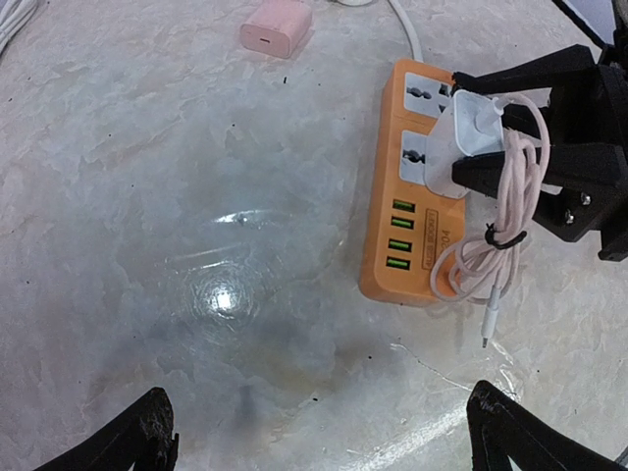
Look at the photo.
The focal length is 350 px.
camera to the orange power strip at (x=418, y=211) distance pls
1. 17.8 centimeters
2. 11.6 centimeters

1. 17.8 centimeters

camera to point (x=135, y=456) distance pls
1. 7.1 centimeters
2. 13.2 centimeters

1. 7.1 centimeters

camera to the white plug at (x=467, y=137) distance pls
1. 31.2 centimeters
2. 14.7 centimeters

2. 14.7 centimeters

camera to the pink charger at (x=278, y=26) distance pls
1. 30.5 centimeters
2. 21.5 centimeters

2. 21.5 centimeters

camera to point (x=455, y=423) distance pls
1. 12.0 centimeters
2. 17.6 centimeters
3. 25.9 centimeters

2. 17.6 centimeters

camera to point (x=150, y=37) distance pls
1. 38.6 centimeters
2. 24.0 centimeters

2. 24.0 centimeters

